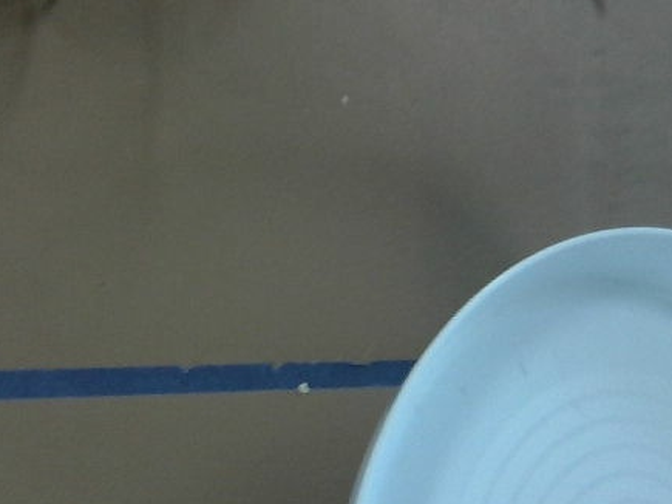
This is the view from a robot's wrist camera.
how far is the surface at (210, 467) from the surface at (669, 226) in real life 211 mm.
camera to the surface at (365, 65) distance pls 284 mm.
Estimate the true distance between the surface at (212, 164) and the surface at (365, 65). 73 mm.
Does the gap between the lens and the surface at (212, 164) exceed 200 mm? Yes.
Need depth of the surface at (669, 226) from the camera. 310 mm.
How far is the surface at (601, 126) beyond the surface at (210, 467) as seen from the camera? 57 mm.
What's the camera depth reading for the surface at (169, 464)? 246 mm.
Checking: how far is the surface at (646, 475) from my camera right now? 205 mm.
